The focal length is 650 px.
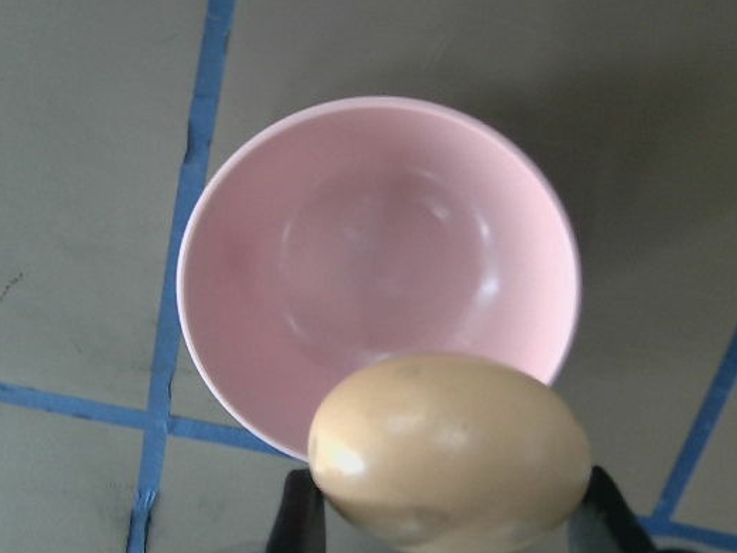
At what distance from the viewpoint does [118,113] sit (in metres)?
0.258

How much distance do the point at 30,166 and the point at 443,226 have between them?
0.167m

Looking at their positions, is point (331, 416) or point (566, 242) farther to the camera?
point (566, 242)

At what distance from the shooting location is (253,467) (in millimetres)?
309

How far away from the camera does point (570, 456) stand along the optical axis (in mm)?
137

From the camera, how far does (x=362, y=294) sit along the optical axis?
0.875 ft

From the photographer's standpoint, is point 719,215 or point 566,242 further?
point 719,215

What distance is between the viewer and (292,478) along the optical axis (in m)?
0.149

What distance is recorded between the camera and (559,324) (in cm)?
22.4

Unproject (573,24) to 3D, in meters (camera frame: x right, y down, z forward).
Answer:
(0.076, -0.093, 0.238)

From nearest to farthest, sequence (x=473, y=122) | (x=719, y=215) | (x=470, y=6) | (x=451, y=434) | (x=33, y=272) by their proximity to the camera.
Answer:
(x=451, y=434) < (x=473, y=122) < (x=470, y=6) < (x=719, y=215) < (x=33, y=272)

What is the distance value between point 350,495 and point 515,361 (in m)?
0.117

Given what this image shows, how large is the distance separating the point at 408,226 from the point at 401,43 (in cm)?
6.9

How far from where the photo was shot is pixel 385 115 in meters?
0.201

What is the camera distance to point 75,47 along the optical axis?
0.251 meters

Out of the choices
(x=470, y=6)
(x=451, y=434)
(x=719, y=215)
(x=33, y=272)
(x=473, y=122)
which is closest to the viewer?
(x=451, y=434)

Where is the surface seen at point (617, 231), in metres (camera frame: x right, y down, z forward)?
(0.101, -0.018, 0.262)

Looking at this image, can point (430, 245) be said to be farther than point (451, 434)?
Yes

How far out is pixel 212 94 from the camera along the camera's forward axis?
9.97 inches

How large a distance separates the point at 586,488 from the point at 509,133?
0.499 ft

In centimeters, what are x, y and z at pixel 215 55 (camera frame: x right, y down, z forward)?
(-5.8, -8.4, 24.9)

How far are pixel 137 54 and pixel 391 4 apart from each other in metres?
0.098

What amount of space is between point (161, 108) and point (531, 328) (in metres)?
0.164
